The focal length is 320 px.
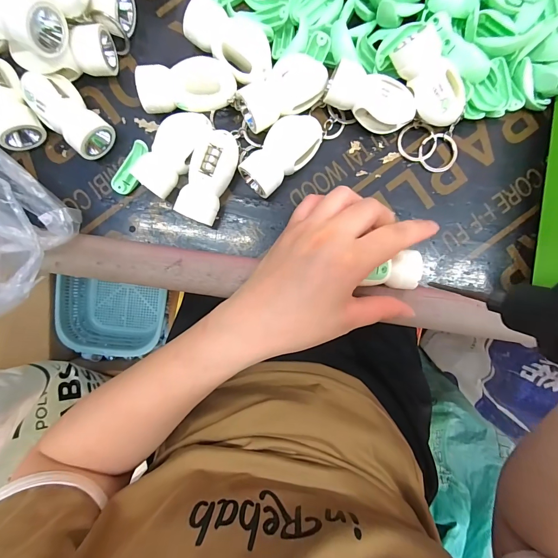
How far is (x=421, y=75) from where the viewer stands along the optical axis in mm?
220

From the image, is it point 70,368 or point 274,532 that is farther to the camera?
point 70,368

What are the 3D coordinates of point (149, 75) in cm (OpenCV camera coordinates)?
(-8.9, -14.0, 22.1)

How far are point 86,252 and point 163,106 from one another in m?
0.121

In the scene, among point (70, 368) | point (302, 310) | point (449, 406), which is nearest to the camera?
point (302, 310)

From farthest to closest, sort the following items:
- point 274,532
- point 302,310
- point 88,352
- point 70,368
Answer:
point 88,352 → point 70,368 → point 274,532 → point 302,310

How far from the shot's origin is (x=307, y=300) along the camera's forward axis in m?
0.198

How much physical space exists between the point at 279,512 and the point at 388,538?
0.077m

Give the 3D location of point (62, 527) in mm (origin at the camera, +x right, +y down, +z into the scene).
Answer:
(-138, 158, 204)

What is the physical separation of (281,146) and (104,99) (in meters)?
0.143

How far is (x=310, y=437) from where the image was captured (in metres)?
0.296

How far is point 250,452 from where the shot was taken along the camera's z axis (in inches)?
11.47

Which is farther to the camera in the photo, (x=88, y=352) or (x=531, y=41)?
(x=88, y=352)

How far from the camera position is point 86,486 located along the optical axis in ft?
0.798

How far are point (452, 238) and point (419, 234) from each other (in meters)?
0.072

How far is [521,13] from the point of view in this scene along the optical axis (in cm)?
23.0

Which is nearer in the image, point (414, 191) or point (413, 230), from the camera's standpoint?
point (413, 230)

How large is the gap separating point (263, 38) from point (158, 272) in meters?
0.184

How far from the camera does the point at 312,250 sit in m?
0.198

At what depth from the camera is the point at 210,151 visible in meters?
0.224

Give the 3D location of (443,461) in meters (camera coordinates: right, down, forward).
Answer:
(0.354, 0.392, 0.690)

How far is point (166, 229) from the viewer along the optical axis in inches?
9.94

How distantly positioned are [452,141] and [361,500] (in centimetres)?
29.8
